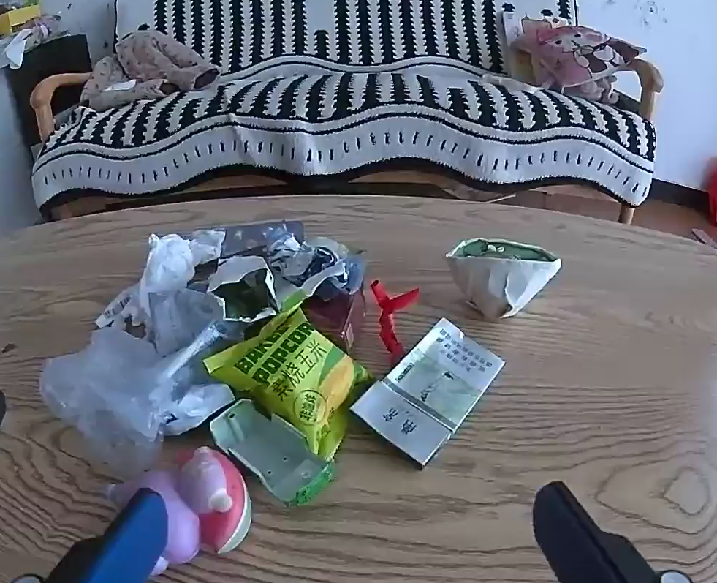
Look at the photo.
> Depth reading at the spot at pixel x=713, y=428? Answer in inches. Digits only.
10.3
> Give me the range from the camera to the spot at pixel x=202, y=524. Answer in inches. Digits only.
7.5
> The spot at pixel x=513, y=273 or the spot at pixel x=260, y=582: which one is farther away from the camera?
spot at pixel x=513, y=273
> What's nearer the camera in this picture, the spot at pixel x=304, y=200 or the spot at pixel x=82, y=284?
spot at pixel x=82, y=284
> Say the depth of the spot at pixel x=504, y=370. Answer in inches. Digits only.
12.4
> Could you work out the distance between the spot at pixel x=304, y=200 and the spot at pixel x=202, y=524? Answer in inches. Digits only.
16.5
